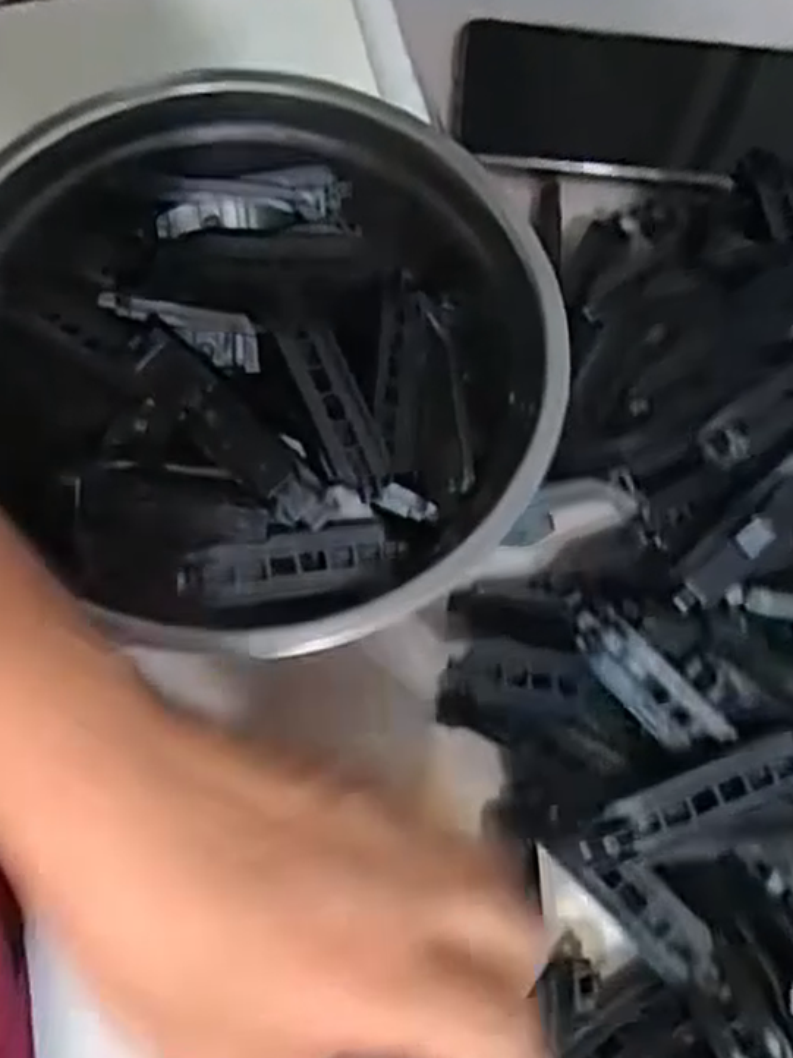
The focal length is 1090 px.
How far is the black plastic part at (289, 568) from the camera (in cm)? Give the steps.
Opposite edges: (176, 585), (403, 544)
Physical size: about 7.1 cm
Apparent size = sqrt((403 - 176)^2 + (585 - 544)^2) = 231 px
Depth = focal length * physical size / apparent size = 1090 * 7.1 / 231 = 33.5 cm
